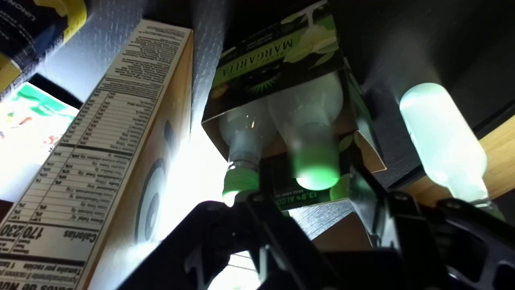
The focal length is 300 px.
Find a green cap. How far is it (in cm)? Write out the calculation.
Position in the image: (315, 160)
Opposite edges: (293, 169), (338, 166)
Span in the image = sqrt((338 - 293)^2 + (169 - 166)^2) = 45 px
Physical span ≈ 2.5 cm
Depth = focal length * physical span / span in the image = 300 * 2.5 / 45 = 16.7 cm
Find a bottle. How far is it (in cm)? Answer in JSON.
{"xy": [304, 106], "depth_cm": 19.4}
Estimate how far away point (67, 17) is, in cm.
23.9
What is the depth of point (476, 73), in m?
0.30
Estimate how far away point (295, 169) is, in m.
0.17
